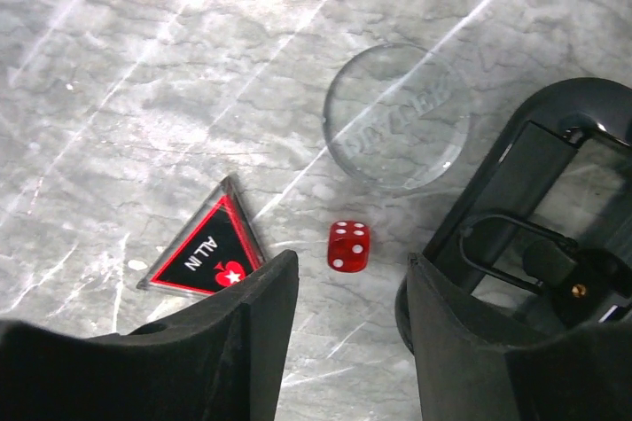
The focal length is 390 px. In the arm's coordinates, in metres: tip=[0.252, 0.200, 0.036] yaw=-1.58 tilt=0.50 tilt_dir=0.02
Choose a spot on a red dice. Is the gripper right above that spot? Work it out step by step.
Red dice: at (349, 232)
Going straight down, the gripper lands at: (353, 240)
Offset right in the image ≈ -0.001 m
Offset up in the image ≈ 0.002 m
Image right, in the arm's axes = (cos(yaw), sin(yaw)) = (cos(-1.58), sin(-1.58)) = (-0.009, -1.000)
Image up, in the arm's axes = (-sin(yaw), cos(yaw)) = (1.000, -0.009)
Move = offset right · image right + offset up · image up = -0.001 · (-0.009, -1.000) + 0.002 · (1.000, -0.009) = (0.002, 0.001) m
New position = tip + move = (0.252, 0.200) + (0.002, 0.001) = (0.254, 0.201) m
Length of the move = √(0.002² + 0.001²) = 0.002 m
Lined up (within 0.02 m)? 0.002 < 0.02, so yes
